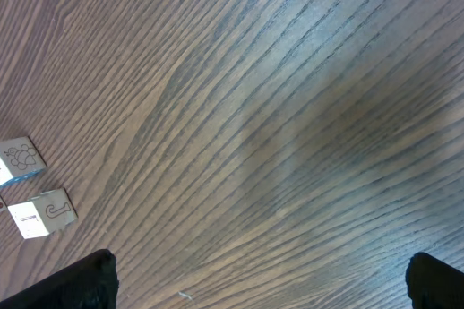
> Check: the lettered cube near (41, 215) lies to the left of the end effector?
yes
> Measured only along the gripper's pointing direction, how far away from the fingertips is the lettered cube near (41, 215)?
12.0 cm
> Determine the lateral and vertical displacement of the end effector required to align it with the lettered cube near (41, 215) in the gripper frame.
18.4 cm left; 6.6 cm down
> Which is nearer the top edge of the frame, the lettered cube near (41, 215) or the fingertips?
the lettered cube near (41, 215)
